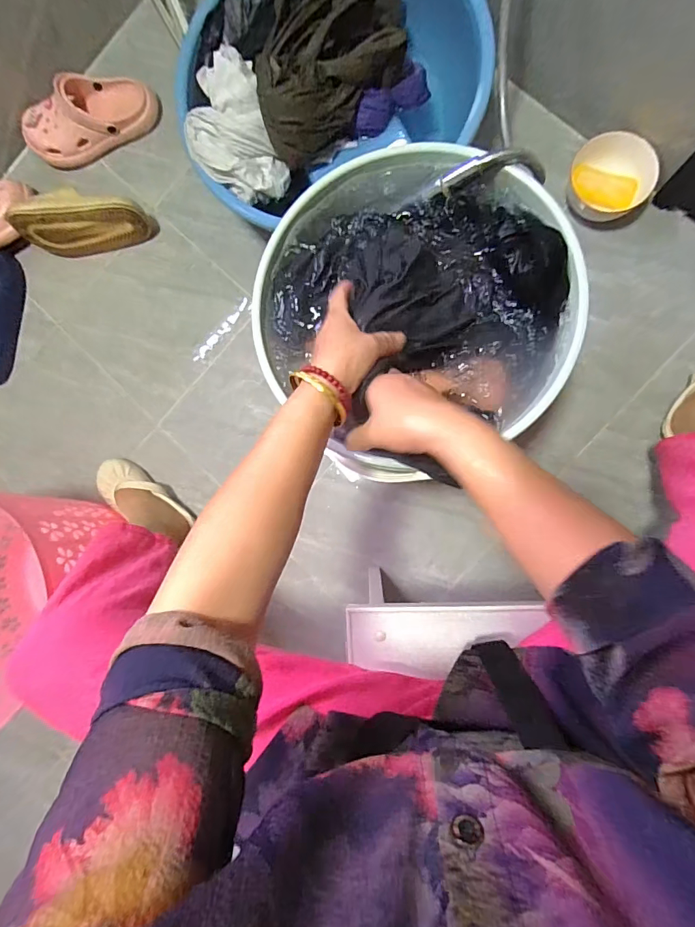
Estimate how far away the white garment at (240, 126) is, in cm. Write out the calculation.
Endpoints: (221, 44), (276, 200)
Physical span ≈ 25.3 cm
Apparent span = √((276 − 221)² + (200 − 44)²) = 165 px
Focal length ≈ 440 px
Distance from the camera = focal length × physical span / apparent span = 440 × 25.3 / 165 = 67.5 cm
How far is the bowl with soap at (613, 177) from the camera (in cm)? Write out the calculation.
Endpoints: (568, 177), (659, 177)
Physical span ≈ 14.9 cm
Apparent span = 659 − 568 = 91 px
Distance from the camera = focal length × physical span / apparent span = 440 × 14.9 / 91 = 72.0 cm
